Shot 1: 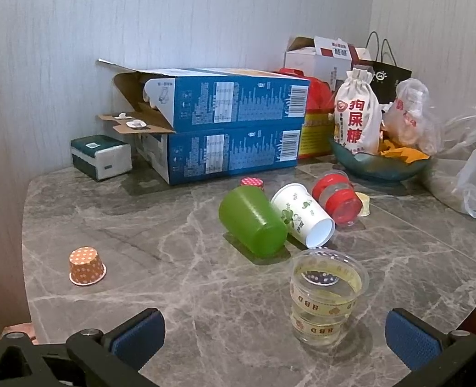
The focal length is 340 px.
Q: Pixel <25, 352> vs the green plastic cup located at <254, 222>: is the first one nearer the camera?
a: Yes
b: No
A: a
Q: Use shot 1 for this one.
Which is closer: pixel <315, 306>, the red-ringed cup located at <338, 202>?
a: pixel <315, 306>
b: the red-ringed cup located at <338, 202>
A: a
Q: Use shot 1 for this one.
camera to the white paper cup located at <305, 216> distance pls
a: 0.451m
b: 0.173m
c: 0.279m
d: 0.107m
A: a
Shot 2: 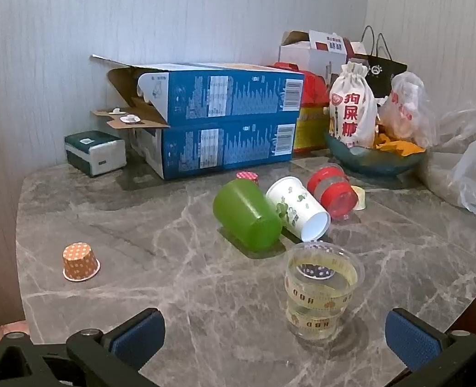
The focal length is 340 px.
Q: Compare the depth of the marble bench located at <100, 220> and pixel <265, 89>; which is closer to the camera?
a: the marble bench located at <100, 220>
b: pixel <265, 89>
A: a
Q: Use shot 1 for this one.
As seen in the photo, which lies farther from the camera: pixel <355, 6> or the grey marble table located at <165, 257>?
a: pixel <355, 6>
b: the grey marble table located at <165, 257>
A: a
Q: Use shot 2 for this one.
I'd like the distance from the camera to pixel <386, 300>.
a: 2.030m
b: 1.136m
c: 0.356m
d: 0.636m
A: c
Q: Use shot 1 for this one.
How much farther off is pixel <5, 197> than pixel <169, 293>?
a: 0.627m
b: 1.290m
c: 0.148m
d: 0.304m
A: d
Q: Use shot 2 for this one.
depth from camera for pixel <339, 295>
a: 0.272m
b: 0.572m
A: a
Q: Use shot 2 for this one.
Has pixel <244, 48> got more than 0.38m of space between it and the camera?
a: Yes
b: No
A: a
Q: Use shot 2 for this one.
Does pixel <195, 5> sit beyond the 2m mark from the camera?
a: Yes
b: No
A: b
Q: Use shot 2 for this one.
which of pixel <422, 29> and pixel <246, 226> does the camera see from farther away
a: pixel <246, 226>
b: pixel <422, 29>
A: b
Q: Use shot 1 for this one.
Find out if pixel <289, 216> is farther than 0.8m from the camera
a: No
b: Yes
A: a
